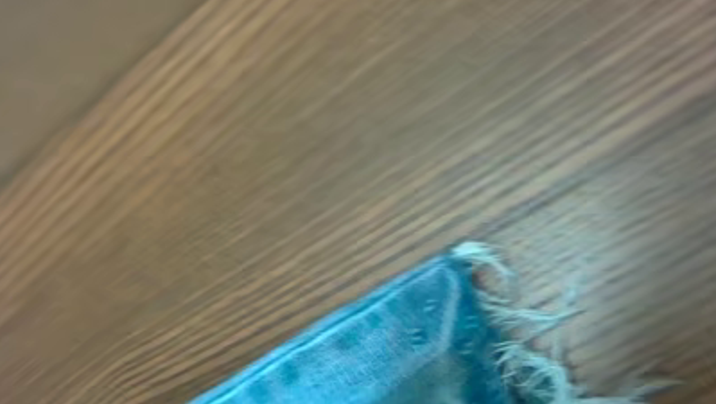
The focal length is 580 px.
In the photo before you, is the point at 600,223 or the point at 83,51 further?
the point at 83,51

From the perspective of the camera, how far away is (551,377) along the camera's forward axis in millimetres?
194

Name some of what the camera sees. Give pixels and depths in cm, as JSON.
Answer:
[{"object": "frayed hem", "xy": [528, 367], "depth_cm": 19.8}]

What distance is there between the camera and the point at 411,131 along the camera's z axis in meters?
0.23

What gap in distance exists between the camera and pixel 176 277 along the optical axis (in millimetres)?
264

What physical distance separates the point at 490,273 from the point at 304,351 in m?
0.08

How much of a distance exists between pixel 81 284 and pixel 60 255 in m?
0.02

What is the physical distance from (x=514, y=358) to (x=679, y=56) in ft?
0.38

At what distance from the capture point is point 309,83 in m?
0.26

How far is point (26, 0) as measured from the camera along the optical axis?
250mm

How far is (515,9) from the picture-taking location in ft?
0.74

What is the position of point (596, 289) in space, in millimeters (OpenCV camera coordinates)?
(80, 30, 195)

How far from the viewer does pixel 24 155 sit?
31.6cm

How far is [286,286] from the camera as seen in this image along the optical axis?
24.1 cm

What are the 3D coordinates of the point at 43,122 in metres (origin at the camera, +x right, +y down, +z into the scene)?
(-0.165, -0.041, 0.306)

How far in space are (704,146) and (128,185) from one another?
24.4 cm

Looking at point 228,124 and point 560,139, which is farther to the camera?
point 228,124
